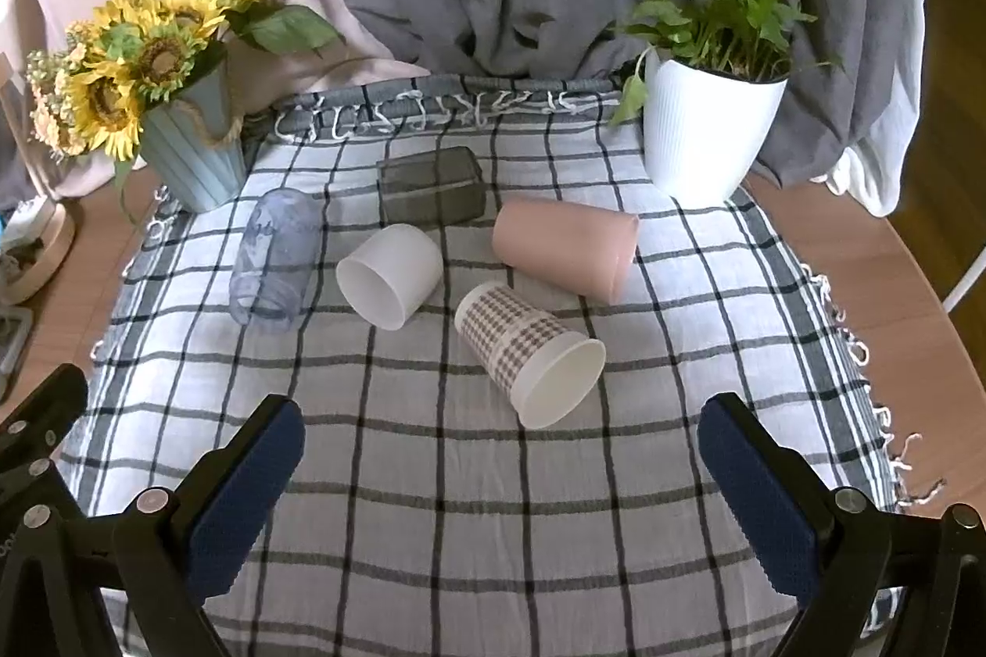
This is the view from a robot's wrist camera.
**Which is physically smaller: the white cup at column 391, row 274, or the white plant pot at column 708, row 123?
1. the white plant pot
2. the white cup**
2

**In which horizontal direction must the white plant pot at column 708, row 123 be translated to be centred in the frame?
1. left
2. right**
1

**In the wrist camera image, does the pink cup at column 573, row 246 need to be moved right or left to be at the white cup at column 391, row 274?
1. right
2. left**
2

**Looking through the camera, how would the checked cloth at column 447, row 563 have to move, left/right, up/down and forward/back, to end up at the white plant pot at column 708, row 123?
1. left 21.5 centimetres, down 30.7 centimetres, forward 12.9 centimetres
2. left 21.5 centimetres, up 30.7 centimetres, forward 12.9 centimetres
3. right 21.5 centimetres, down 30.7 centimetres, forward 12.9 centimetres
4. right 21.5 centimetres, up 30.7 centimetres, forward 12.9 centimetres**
4

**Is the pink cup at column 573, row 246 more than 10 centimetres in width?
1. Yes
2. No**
2

